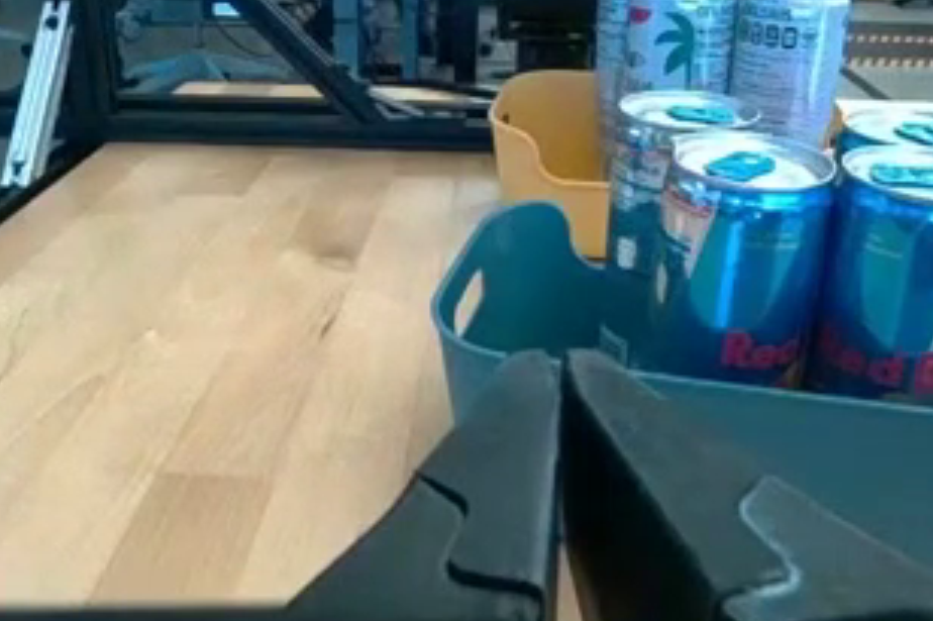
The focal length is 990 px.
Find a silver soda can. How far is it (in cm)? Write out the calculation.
Position in the image: (792, 13)
Opposite edges: (733, 49), (841, 64)
Size in the image = √((841 - 733)² + (64 - 49)²) = 109 px
Physical size ≈ 5.7 cm
Distance from the camera = focal length · physical size / size in the image = 990 · 5.7 / 109 = 51.8 cm
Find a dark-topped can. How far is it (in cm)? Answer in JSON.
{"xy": [928, 201], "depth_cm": 27.3}
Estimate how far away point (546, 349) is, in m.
0.431
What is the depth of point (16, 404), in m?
0.429
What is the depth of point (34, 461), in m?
0.390
